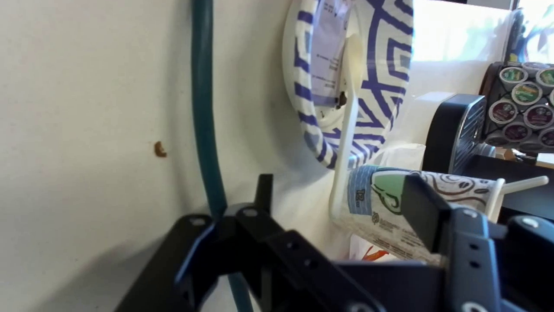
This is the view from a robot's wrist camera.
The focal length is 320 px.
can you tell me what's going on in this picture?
a black gripper is over a pale surface with a patterned dish, a printed cup, a dark teal cord and a rack of round pods off to the side.
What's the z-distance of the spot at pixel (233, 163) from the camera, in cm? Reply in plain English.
About 17.5 centimetres from the camera.
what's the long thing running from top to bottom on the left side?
it's a dark teal cable or hose.
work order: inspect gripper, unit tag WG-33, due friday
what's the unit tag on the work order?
WG-33
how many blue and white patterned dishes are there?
just one
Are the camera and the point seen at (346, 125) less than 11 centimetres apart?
No
